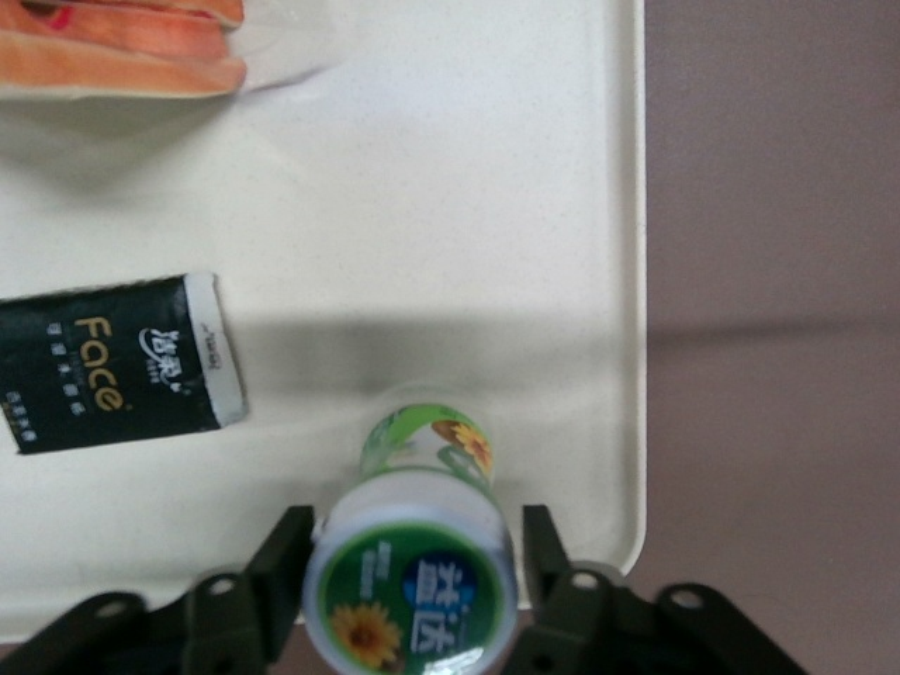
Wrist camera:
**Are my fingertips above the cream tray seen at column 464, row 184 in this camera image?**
No.

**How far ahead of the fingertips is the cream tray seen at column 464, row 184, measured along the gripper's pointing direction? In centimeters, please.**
That'd be 5.1 cm.

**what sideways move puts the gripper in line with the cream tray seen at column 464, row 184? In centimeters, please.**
It's 1.2 cm right.

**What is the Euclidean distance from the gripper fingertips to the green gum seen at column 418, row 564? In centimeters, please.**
Something like 2.5 cm.

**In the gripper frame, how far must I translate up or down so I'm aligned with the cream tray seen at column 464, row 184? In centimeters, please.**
I'd say 10.2 cm up.

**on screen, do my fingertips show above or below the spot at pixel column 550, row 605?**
The fingertips appear above the spot at pixel column 550, row 605 in the picture.

